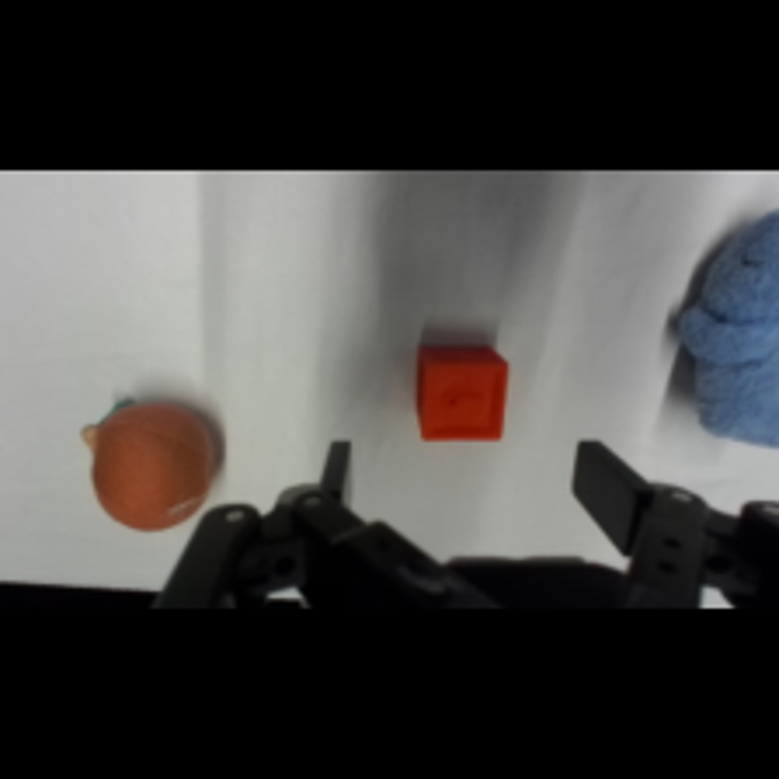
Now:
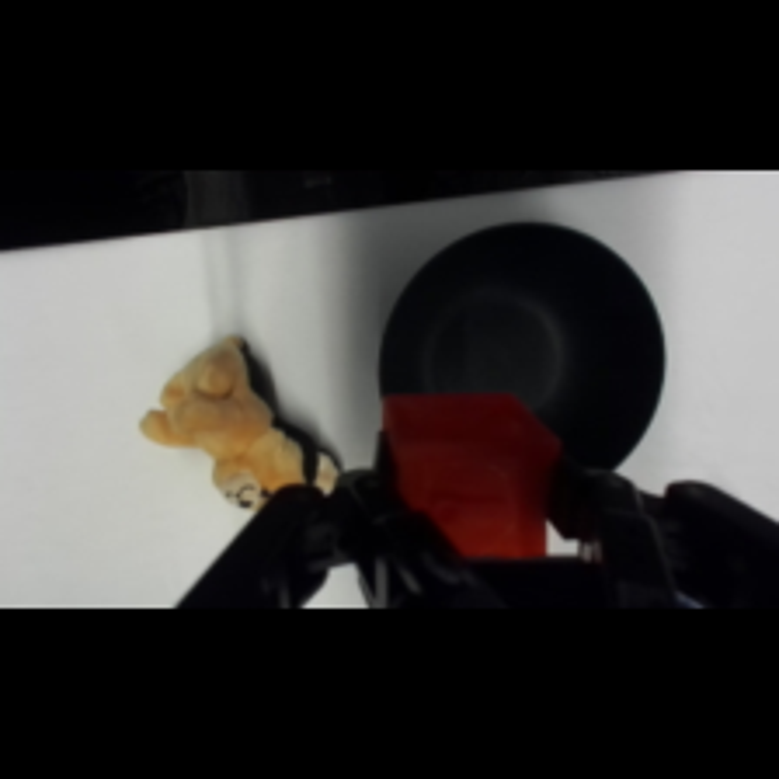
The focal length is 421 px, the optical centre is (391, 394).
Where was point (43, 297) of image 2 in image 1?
out of view
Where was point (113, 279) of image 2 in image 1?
out of view
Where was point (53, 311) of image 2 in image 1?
out of view
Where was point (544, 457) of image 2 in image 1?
moved
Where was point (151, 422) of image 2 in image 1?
out of view
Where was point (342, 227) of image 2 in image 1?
out of view
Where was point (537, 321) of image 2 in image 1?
out of view
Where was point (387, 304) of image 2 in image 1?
out of view
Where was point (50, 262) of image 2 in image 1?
out of view
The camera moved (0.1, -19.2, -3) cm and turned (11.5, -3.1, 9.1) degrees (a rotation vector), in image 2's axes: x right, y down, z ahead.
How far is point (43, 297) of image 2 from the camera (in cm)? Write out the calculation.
Same point in image 1: out of view, so can't triangulate
Depth by eye: about 32.1 cm
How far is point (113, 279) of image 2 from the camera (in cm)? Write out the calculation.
Same point in image 1: out of view, so can't triangulate
Depth by eye: about 31.8 cm
